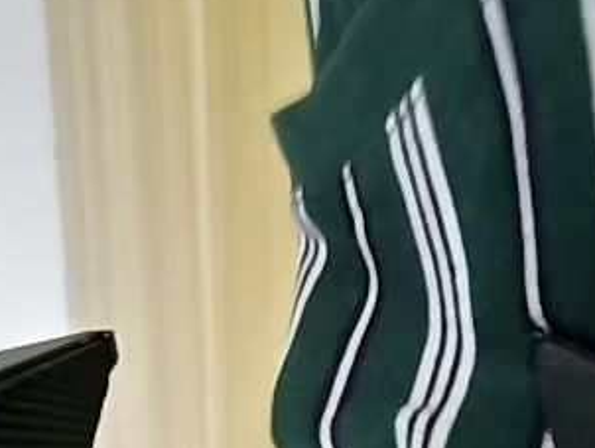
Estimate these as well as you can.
depth reading for the cloth at pixel (462, 279) (centimetres): 11
depth reading for the point at (312, 385) (centimetres): 16
depth reading for the point at (444, 115) (centimetres): 11
depth reading for the point at (400, 235) (centimetres): 13
